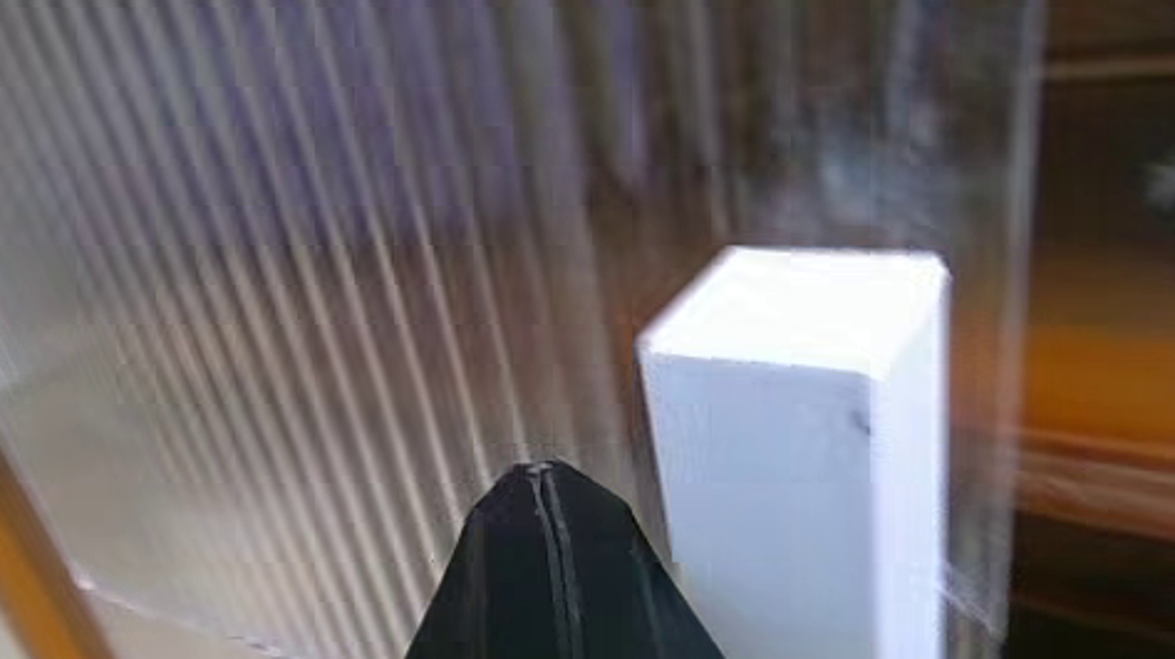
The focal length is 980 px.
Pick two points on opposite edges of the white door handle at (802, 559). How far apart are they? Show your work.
Actual size ≈ 2.6 cm
Edges: (670, 559), (945, 559)
Apparent size = 945 − 670 = 275 px
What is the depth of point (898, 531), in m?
0.082
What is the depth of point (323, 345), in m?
0.147
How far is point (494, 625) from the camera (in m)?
0.079
